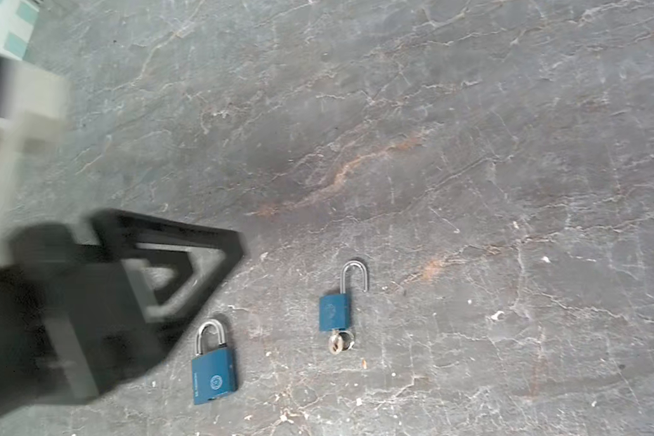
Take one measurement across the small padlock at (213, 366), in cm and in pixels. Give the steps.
Real size ≈ 6.6 cm
Edge pixels: (210, 318), (215, 397)
Size in pixels = √((215 − 210)² + (397 − 318)²) = 79 px
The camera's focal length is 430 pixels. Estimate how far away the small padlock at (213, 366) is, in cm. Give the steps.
Depth = focal length × real size ÷ size in pixels = 430 × 6.6 ÷ 79 = 35.9 cm
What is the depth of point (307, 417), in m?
0.32
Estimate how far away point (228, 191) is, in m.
0.41
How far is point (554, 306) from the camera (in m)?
0.27
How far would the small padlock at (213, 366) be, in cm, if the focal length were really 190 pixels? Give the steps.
Depth = focal length × real size ÷ size in pixels = 190 × 6.6 ÷ 79 = 15.9 cm
